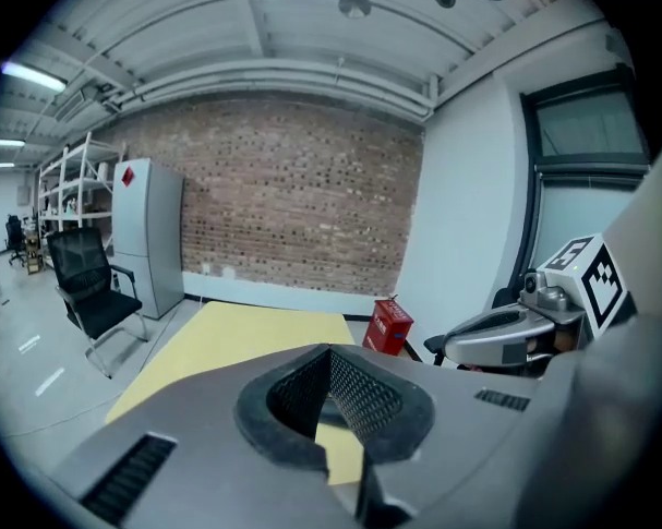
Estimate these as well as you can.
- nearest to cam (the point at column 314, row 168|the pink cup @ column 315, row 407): not in view
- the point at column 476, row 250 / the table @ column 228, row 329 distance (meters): 1.5
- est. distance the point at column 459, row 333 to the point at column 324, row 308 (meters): 1.9
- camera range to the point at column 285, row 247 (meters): 1.7
